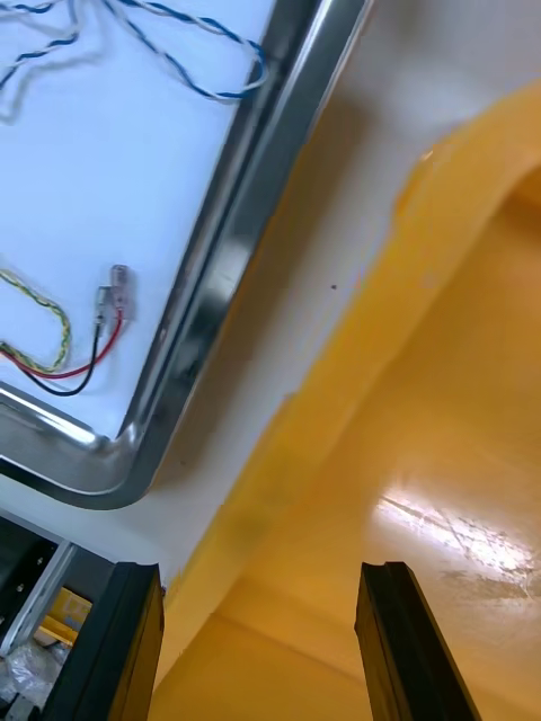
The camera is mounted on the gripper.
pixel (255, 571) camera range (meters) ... 0.24
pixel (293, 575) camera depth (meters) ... 0.24
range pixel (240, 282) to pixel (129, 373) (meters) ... 0.08
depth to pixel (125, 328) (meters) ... 0.19
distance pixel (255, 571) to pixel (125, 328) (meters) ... 0.15
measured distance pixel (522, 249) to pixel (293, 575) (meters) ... 0.19
